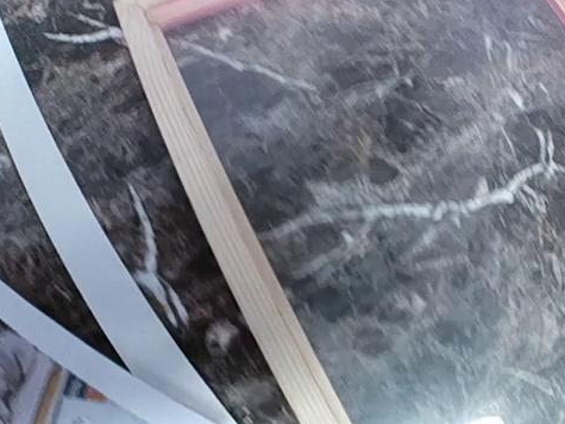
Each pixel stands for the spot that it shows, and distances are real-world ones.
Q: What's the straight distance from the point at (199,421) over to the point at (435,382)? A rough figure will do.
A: It's about 11 cm.
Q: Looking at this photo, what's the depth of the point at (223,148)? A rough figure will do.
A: About 20 cm from the camera.
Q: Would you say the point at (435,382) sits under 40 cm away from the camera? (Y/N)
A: Y
